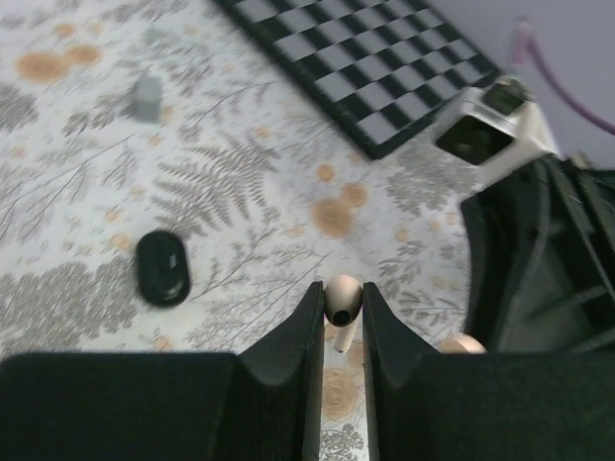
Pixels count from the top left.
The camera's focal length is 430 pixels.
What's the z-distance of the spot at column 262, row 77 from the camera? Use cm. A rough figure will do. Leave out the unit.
51
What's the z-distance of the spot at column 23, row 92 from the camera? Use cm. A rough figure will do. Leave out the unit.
42
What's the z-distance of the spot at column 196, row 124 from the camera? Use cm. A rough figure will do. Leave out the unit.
45
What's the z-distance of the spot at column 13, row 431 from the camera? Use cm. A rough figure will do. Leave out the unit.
3
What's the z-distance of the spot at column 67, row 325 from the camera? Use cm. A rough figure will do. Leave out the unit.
33
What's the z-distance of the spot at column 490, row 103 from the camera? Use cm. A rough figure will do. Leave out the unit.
25
